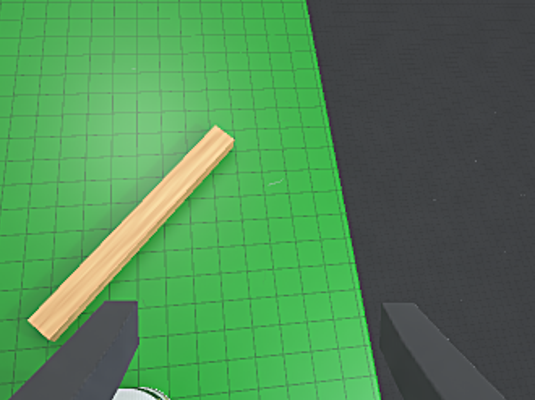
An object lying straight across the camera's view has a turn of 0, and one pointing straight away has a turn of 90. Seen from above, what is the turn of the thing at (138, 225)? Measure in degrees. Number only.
53
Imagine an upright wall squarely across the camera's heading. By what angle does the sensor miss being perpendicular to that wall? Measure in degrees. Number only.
22
